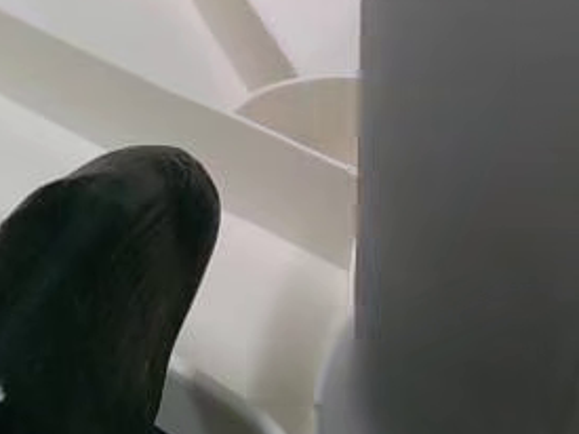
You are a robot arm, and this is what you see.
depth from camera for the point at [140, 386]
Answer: 7.8 cm.
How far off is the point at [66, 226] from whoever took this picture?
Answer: The camera is 7.6 cm from the point at [66, 226].
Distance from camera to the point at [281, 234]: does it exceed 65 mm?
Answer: yes
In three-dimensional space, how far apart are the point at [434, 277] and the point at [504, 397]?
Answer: 1.2 cm or so.
